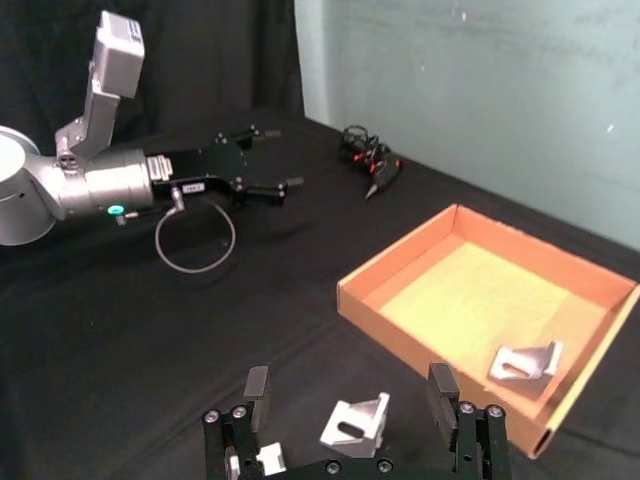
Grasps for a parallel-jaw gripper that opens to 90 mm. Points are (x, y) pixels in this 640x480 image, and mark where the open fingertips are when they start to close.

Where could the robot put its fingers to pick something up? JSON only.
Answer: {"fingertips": [[516, 405], [540, 344]]}

